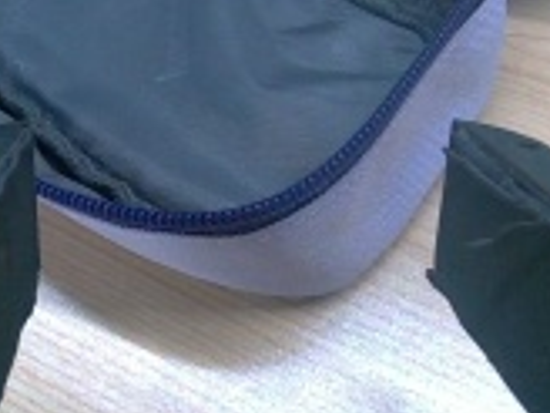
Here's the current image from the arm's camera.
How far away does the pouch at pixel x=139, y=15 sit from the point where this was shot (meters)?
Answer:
0.199
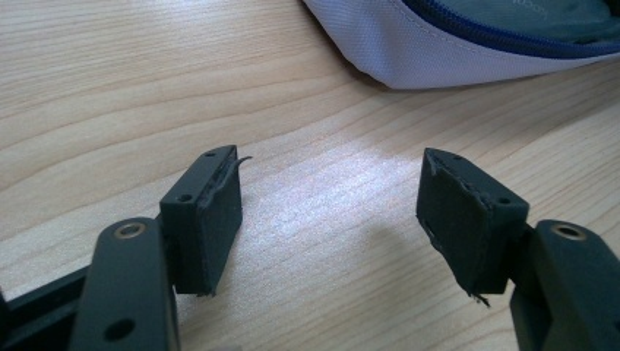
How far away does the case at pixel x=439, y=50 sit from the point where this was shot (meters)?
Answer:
0.118
